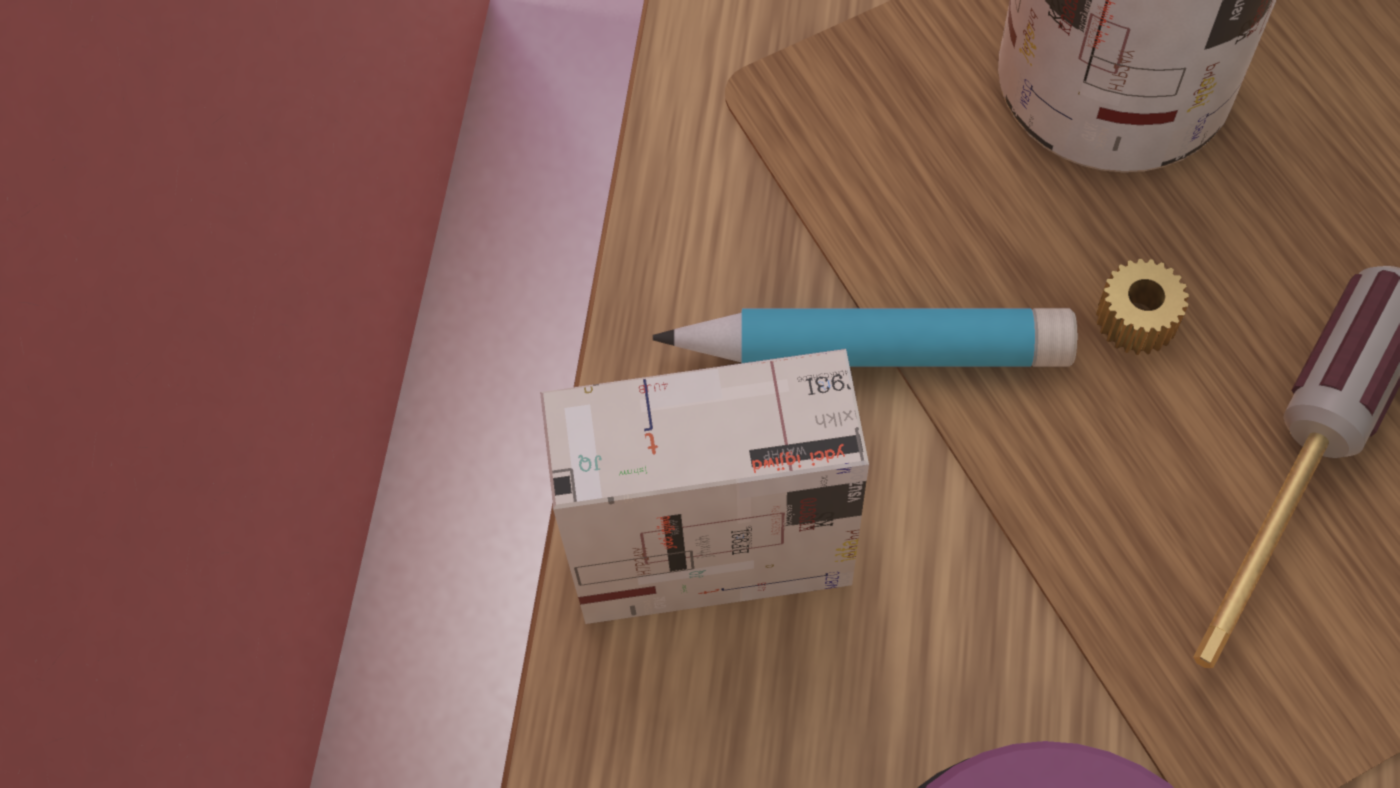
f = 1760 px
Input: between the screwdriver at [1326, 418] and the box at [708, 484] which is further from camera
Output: the screwdriver
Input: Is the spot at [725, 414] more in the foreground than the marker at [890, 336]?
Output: yep
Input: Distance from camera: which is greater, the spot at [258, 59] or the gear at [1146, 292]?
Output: the spot at [258, 59]
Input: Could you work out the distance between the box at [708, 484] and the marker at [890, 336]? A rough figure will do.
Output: 4 inches
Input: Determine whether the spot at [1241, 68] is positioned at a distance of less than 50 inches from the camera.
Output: yep
